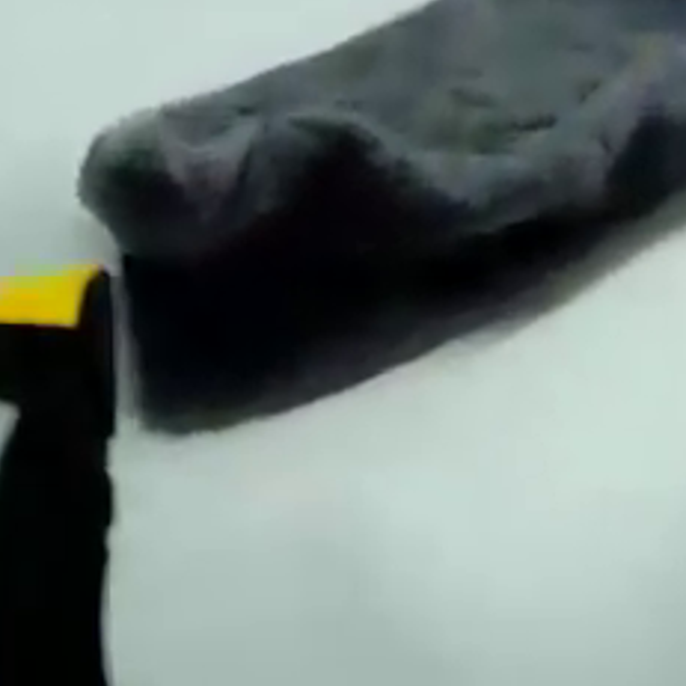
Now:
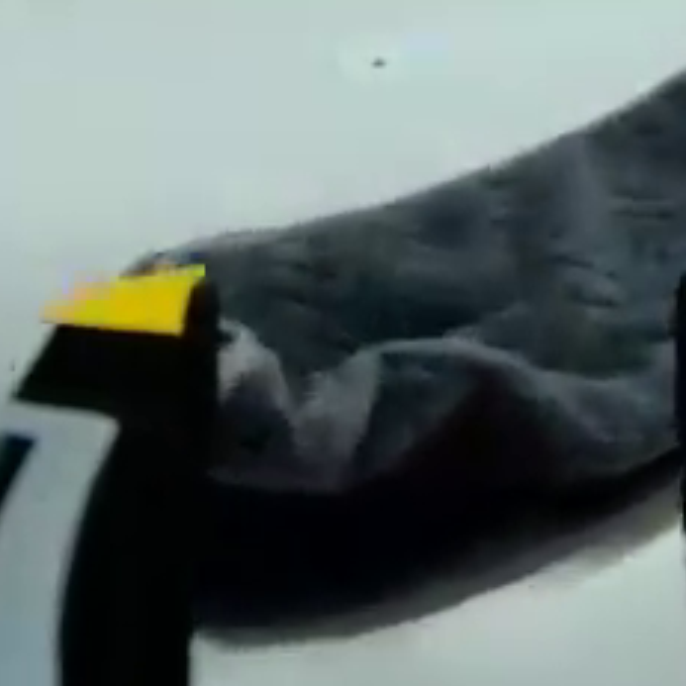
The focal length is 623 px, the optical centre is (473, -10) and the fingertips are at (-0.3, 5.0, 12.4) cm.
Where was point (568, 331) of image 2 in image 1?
[453, 124]
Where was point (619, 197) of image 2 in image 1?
[513, 21]
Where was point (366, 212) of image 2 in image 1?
[293, 64]
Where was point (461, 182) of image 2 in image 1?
[377, 29]
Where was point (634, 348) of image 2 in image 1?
[510, 134]
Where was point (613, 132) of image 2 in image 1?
out of view
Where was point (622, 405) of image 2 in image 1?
[491, 174]
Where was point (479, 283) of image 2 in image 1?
[380, 99]
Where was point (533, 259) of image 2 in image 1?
[429, 75]
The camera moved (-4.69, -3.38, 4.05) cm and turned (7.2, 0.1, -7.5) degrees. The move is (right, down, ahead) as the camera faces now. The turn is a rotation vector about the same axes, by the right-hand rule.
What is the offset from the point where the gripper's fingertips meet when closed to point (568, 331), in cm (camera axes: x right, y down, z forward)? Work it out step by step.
In image 1: (453, 124)
Lens distortion: too large to triangulate
Estimated depth ≈ 17.8 cm
Right of the camera ≈ 3.1 cm
Down from the camera ≈ 11.0 cm
Offset = (right, down, depth) - fingertips = (3.1, 11.0, 17.8) - (-0.3, 5.0, 12.4) = (3.4, 6.0, 5.4) cm
Between the fingers? no
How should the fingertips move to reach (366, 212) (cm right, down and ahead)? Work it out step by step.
In image 1: (293, 64)
Lens distortion: too large to triangulate
Estimated depth ≈ 25.1 cm
Right of the camera ≈ -4.5 cm
Down from the camera ≈ 9.5 cm
Offset = (right, down, depth) - fingertips = (-4.5, 9.5, 25.1) - (-0.3, 5.0, 12.4) = (-4.2, 4.5, 12.7) cm
Between the fingers? no
